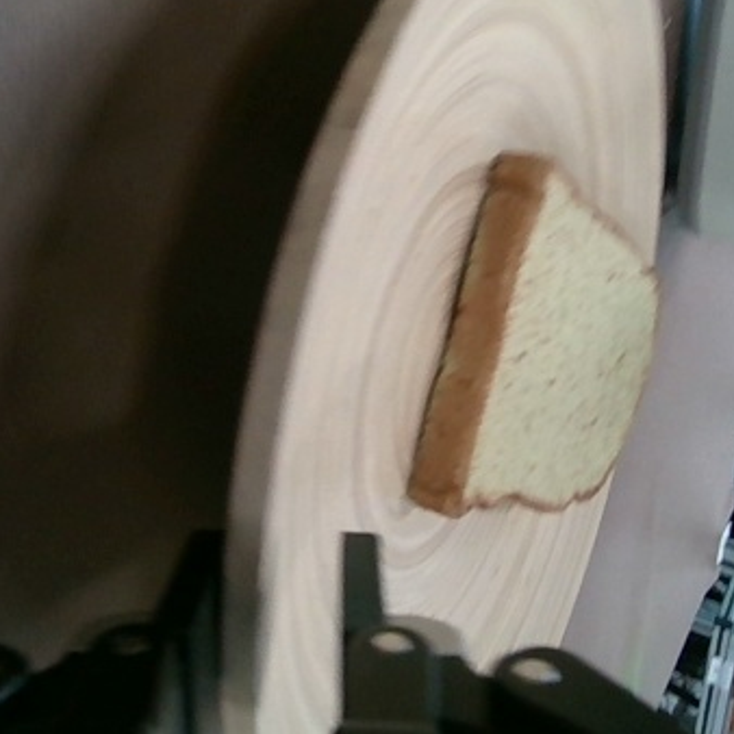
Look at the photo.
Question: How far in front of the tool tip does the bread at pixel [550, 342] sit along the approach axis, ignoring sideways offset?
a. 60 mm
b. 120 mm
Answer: b. 120 mm

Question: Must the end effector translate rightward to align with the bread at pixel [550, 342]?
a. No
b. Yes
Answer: b. Yes

